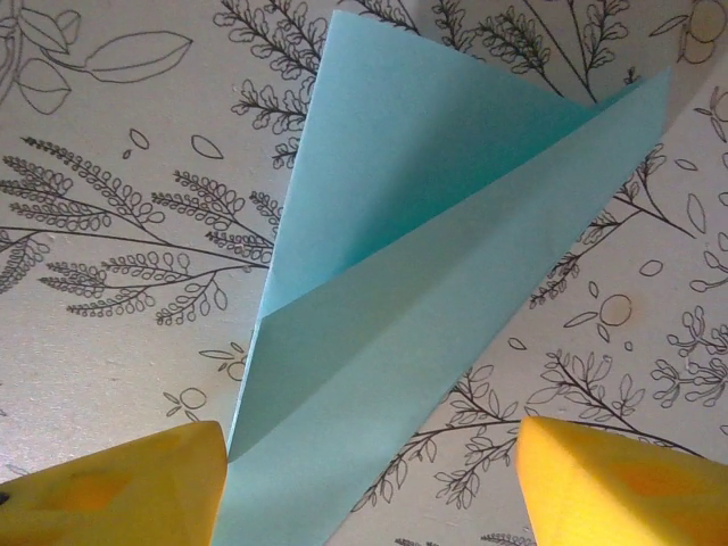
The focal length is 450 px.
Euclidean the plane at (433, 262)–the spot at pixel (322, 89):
0.043 meters.
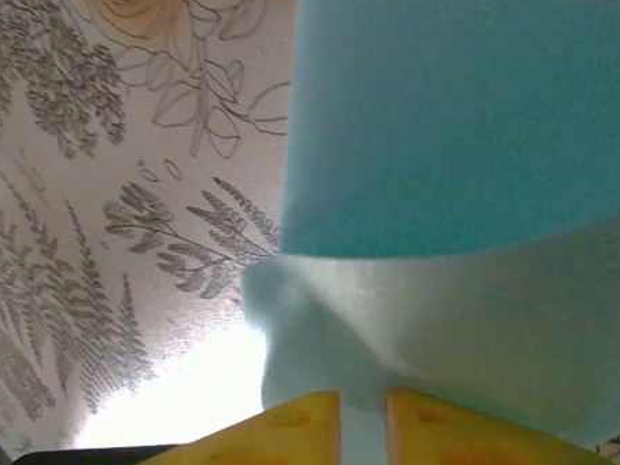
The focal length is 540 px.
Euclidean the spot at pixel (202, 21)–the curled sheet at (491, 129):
0.057 meters.
